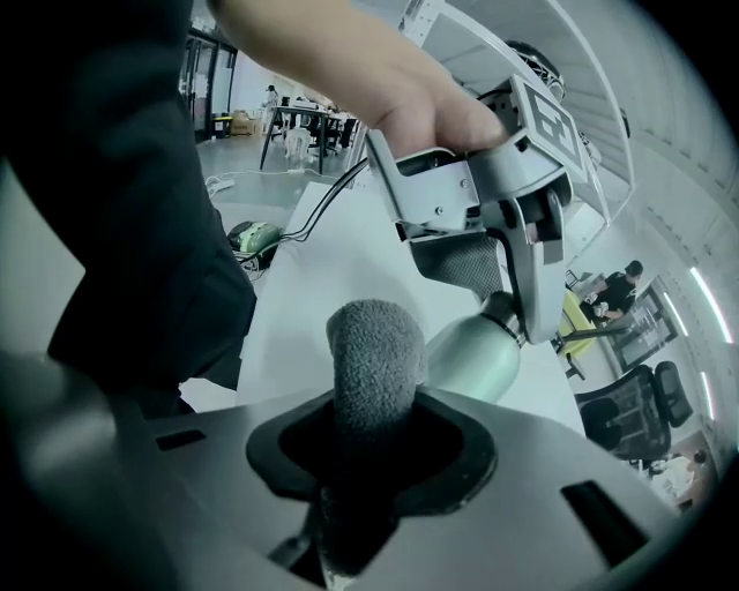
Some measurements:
Operator: From where this photo was taken, how far away is the rolled grey cloth located at [377, 360], in centimetres? Just the number.
Robot: 6.8
Operator: From where this photo was taken, how far away is the spot at pixel [286, 323], in centimetres? Just the number.
Robot: 17.6
Operator: From where this photo was taken, how far away is the spot at pixel [280, 176], in centimetres? Just the number.
Robot: 176.2
Operator: From where this photo was taken, how far away is the spot at pixel [372, 329], in centimetres? Just the number.
Robot: 7.4
